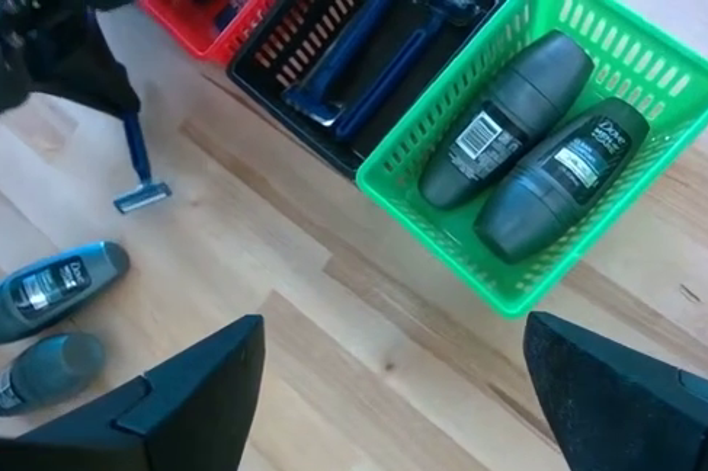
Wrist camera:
tell me up or down in the wrist image to point at the black basket at 279,61
[A] up
[B] down
A
so is the green basket at 654,89 left of the tool tip or what
[A] No
[B] Yes
A
Along the approach direction, how far must the gripper still advance to reach the black basket at 279,61?
[A] 0.13 m
[B] 0.23 m
B
What's the depth of the green basket at 654,89 in this frame?
[A] 0.25 m
[B] 0.52 m
A
